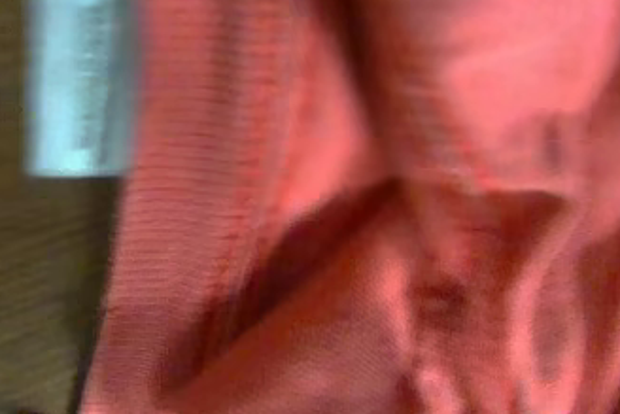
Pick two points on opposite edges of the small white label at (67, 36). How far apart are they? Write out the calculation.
Real size ~ 1.2 cm
Endpoints: (27, 38), (130, 33)
Size in the image = sqrt((130 - 27)**2 + (38 - 33)**2) = 103 px
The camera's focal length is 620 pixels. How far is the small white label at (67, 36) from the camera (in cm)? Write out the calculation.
Depth = focal length * real size / size in the image = 620 * 1.2 / 103 = 7.2 cm
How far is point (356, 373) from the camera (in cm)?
10.7
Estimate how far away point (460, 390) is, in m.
0.12
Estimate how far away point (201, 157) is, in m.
0.09
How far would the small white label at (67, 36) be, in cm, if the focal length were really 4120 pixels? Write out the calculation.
Depth = focal length * real size / size in the image = 4120 * 1.2 / 103 = 48.0 cm
